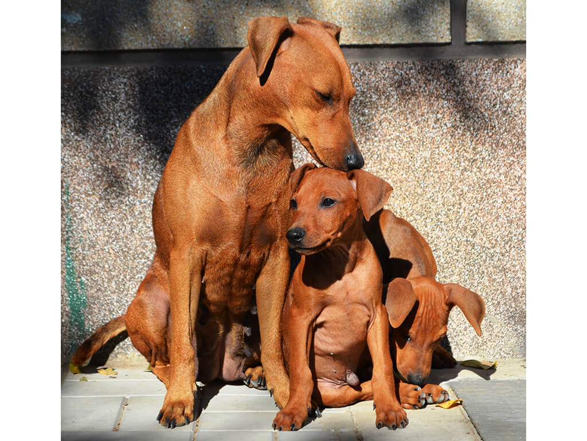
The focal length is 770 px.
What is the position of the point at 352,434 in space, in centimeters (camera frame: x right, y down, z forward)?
(34, 124, 444)

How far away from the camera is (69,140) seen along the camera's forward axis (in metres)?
5.86

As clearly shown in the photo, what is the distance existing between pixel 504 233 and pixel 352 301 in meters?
1.84

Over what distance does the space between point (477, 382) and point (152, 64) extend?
333 cm

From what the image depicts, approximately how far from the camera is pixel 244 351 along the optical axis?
5.37 meters

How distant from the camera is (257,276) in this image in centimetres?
500

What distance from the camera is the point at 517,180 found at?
5.96m

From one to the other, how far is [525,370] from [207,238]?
2.68m

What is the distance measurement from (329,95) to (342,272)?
3.59ft

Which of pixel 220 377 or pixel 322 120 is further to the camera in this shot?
pixel 220 377

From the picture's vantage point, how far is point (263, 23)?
4410mm

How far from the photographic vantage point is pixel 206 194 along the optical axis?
468cm

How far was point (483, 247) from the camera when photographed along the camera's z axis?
598 cm

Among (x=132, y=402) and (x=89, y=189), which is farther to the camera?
(x=89, y=189)

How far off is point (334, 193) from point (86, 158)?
7.53 ft

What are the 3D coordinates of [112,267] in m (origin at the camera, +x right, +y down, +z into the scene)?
(-1.40, 0.37, 5.95)

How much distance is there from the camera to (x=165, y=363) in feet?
17.4

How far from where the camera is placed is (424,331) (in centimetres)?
486

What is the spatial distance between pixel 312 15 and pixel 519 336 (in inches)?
117

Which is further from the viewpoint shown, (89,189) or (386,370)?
(89,189)

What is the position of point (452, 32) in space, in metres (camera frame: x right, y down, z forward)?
(1.21, -1.43, 5.84)
